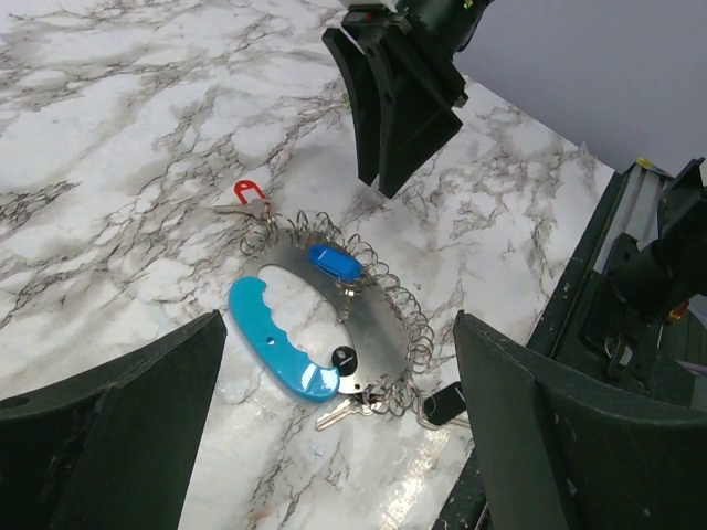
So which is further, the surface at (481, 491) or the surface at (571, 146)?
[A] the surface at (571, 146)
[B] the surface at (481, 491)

[A] the surface at (571, 146)

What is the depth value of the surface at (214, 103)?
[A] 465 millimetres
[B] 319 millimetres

[A] 465 millimetres

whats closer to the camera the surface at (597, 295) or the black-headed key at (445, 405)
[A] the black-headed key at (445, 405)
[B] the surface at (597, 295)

[A] the black-headed key at (445, 405)

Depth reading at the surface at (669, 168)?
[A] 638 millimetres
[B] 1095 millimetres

[A] 638 millimetres

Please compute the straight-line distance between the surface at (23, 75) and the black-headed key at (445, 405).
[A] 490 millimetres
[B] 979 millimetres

[A] 490 millimetres

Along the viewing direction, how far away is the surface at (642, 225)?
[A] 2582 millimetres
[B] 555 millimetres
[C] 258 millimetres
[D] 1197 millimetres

[B] 555 millimetres

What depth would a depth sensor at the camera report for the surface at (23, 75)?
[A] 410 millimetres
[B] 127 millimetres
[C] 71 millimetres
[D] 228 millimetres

[A] 410 millimetres

